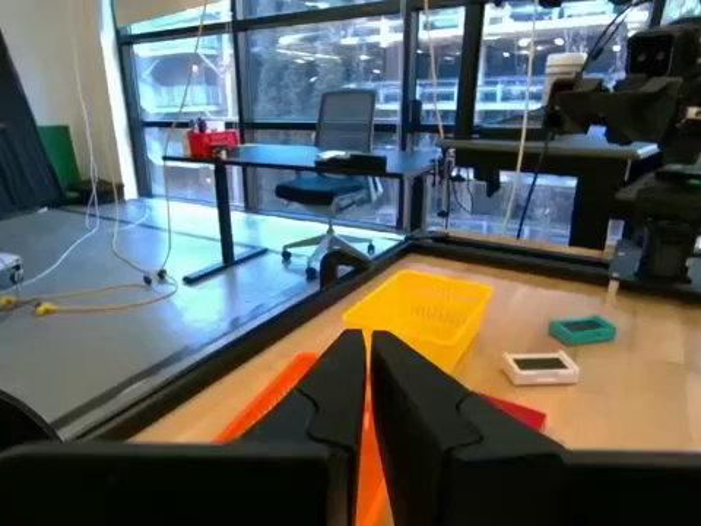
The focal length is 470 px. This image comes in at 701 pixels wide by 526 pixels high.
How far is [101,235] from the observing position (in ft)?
12.453

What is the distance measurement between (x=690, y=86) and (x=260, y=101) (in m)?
3.919

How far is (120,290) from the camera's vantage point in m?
2.763

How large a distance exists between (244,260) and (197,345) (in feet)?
3.810

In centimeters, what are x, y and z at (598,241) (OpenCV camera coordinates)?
(53.4, -4.6, 105.5)

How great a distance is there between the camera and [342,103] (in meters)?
3.325

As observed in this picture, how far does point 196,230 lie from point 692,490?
4118mm

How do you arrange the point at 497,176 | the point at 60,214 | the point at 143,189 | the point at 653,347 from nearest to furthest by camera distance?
the point at 653,347 → the point at 497,176 → the point at 60,214 → the point at 143,189

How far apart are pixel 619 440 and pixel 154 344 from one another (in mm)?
2163

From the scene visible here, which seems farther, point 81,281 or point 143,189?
point 143,189

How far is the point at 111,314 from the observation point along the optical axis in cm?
248.0

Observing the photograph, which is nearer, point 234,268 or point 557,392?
point 557,392

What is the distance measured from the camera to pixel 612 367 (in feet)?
1.597

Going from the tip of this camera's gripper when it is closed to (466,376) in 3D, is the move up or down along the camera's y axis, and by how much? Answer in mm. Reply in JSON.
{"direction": "down", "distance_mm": 91}

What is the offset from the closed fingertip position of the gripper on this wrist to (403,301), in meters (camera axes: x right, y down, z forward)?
(0.061, 0.026, 0.465)

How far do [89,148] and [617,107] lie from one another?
16.296ft

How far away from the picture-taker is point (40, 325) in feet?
7.746

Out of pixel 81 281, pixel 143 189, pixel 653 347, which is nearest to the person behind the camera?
pixel 653 347

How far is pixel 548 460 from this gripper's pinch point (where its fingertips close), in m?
0.073

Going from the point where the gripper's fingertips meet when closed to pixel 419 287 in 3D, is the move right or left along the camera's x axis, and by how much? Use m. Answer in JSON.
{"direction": "right", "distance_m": 0.080}

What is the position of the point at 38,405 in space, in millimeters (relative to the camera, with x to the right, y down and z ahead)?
(-1209, 552, 1738)

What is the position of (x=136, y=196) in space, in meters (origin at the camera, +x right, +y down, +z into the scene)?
(-2.200, -0.684, 4.723)

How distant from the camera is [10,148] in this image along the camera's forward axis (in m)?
3.787

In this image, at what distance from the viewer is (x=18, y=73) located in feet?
12.983

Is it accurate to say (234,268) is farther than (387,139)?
No

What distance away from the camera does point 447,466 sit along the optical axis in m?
0.058

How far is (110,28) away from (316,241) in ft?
9.761
